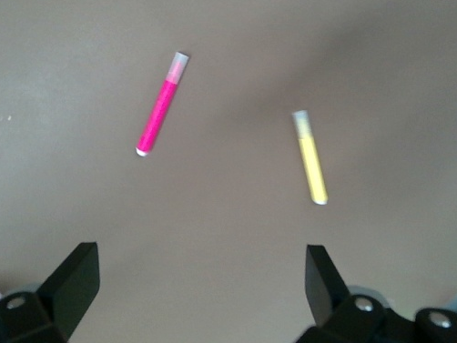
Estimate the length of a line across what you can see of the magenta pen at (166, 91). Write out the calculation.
Real size: about 13.8 cm
Opposite edges: (140, 156), (183, 53)
Size in pixels = sqrt((183 - 140)^2 + (156 - 53)^2) = 112 px
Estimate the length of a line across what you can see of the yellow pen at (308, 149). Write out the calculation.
Real size: about 13.3 cm
Opposite edges: (299, 111), (321, 204)
Size in pixels = sqrt((321 - 299)^2 + (204 - 111)^2) = 96 px
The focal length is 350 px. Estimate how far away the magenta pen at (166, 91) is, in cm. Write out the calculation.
Depth = focal length * real size / size in pixels = 350 * 13.8 / 112 = 43.1 cm
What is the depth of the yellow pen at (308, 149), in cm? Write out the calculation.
Depth = focal length * real size / size in pixels = 350 * 13.3 / 96 = 48.5 cm
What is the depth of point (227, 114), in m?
0.443
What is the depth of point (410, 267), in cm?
52.5
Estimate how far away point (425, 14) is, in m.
0.442
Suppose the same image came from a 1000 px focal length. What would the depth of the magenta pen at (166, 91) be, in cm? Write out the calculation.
Depth = focal length * real size / size in pixels = 1000 * 13.8 / 112 = 123.2 cm
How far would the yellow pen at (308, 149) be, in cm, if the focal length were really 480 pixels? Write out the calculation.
Depth = focal length * real size / size in pixels = 480 * 13.3 / 96 = 66.5 cm
